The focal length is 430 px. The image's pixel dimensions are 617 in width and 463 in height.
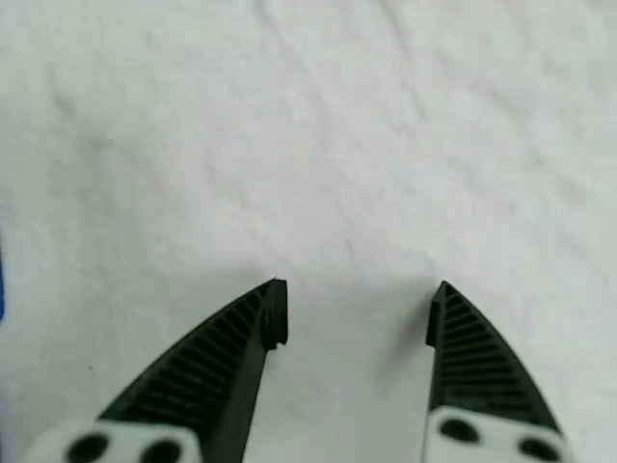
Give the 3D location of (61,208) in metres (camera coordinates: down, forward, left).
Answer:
(-0.008, 0.159, 0.090)

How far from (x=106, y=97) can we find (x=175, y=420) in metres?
0.12

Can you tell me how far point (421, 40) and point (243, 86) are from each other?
0.201 feet

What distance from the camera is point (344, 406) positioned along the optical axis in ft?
0.45

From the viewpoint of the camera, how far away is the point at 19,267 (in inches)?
6.35

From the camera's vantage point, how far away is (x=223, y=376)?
0.09 m

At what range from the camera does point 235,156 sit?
15.1 cm

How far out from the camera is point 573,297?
0.13 m

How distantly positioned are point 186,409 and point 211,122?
0.334 feet

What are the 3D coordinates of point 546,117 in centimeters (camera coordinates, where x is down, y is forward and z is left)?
(-3.5, 13.5, -7.4)

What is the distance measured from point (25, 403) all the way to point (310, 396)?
107 millimetres

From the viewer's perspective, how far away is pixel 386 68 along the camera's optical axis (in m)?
0.14

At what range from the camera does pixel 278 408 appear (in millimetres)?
139

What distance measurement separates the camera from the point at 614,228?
126 millimetres

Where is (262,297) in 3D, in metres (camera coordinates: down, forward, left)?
(0.019, 0.125, 0.013)

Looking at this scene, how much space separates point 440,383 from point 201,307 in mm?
86

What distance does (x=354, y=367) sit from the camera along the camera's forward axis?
138 millimetres

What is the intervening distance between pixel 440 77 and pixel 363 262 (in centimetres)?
6.5
